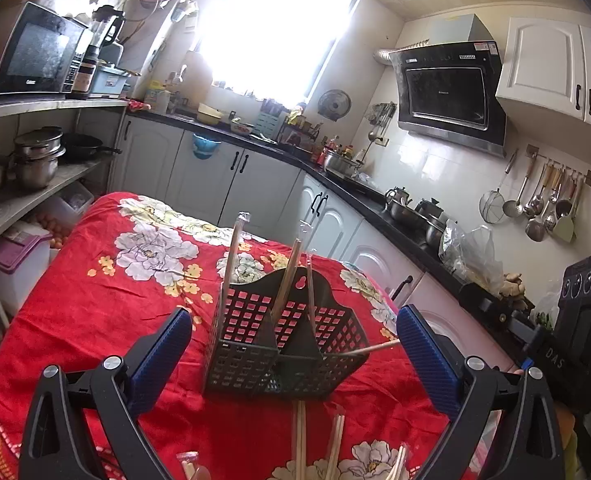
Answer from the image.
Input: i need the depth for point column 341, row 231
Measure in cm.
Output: 113.3cm
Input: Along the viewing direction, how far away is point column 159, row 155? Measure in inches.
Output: 54.1in
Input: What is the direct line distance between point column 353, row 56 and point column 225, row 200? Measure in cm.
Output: 179.5cm
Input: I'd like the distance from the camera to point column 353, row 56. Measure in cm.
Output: 187.1cm
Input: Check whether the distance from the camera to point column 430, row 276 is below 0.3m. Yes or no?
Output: No
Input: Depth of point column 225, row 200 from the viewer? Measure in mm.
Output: 1652mm
